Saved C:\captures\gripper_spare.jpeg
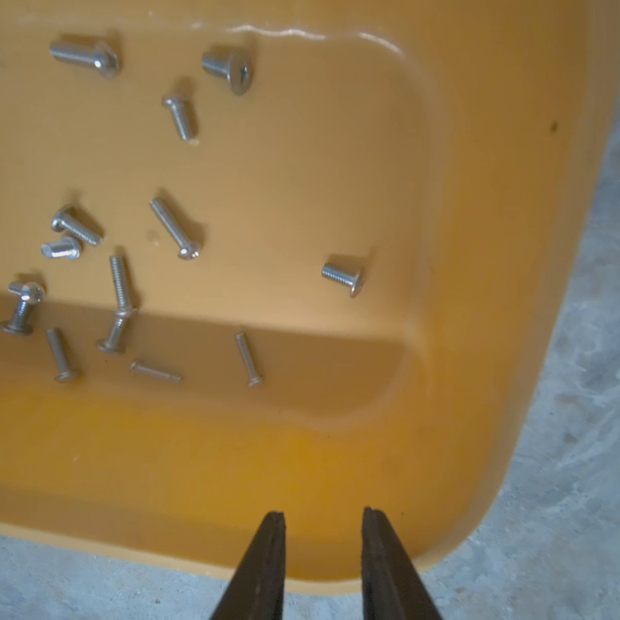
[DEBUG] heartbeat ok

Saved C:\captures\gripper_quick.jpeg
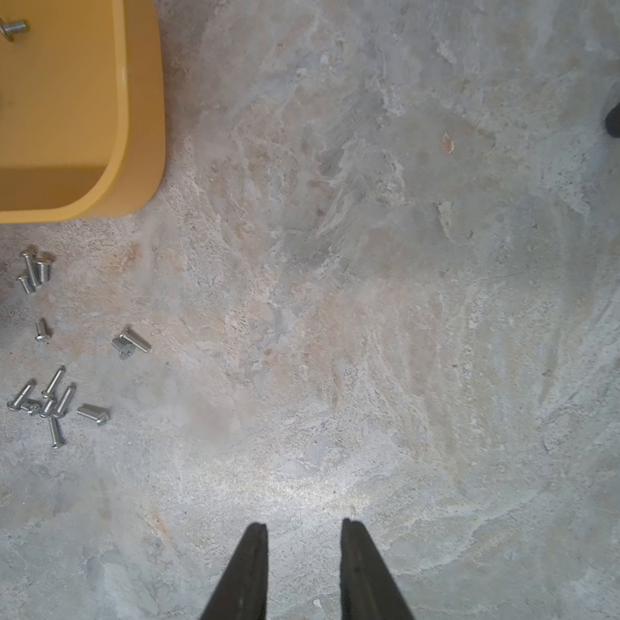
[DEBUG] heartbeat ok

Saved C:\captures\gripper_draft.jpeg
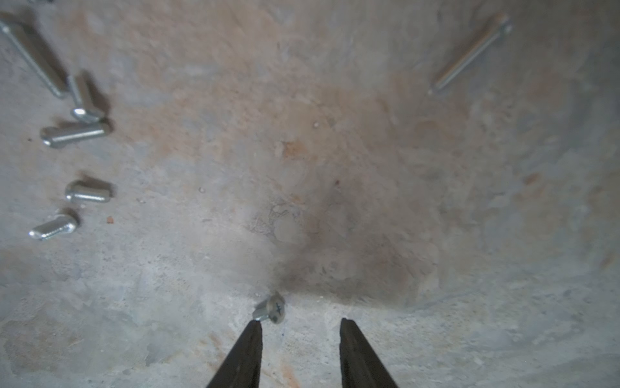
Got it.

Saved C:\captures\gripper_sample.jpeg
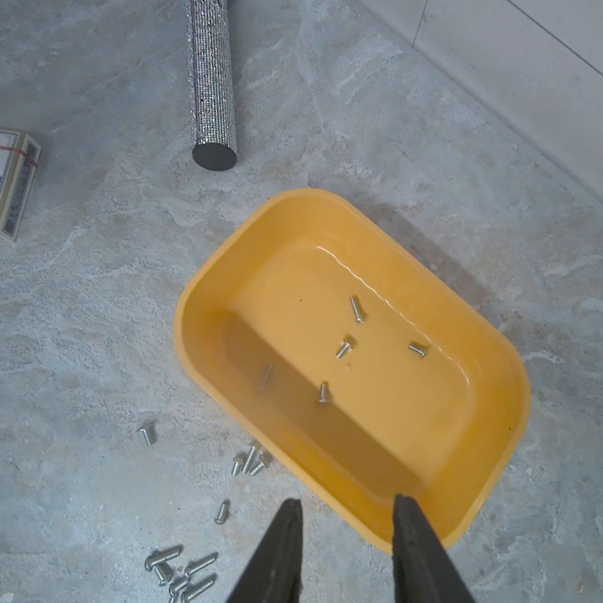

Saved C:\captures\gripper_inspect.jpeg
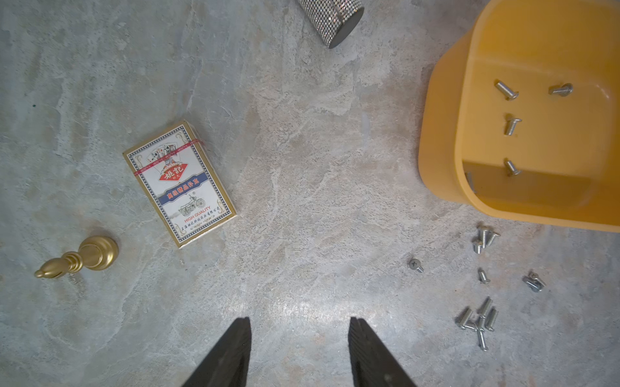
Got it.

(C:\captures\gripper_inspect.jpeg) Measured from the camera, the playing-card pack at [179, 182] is 0.182 m away.
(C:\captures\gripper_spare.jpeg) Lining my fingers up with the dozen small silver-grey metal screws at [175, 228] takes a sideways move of 0.060 m to the left.
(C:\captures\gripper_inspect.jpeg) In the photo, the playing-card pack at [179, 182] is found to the left of the gripper.
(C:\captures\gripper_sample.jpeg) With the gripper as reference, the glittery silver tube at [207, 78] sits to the left.
